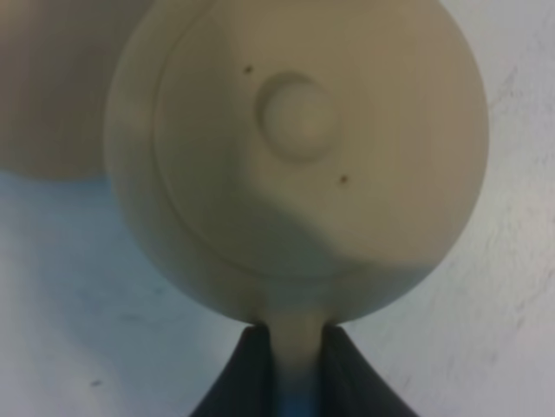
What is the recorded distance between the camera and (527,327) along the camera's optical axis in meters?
0.211

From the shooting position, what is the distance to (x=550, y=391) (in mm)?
213

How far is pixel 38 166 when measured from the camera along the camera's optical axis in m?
0.239

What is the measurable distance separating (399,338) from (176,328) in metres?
0.098

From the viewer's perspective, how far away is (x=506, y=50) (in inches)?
7.74

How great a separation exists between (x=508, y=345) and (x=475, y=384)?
0.021 metres

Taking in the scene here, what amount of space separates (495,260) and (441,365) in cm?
4.9

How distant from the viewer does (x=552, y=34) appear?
0.193 metres

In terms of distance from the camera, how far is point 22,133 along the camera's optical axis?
0.777 ft

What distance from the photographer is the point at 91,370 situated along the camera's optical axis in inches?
9.86

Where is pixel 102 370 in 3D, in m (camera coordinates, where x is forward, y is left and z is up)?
(0.249, 0.081, -0.077)

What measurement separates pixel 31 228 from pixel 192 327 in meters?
0.088

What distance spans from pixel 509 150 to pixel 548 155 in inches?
0.55

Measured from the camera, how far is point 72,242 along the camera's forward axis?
0.243m

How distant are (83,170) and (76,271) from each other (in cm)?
4.7

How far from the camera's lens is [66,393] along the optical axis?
25.5cm

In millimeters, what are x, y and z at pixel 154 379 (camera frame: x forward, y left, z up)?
(245, 56, -80)

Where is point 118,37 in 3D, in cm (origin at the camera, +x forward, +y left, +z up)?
(21.9, 6.5, 6.9)
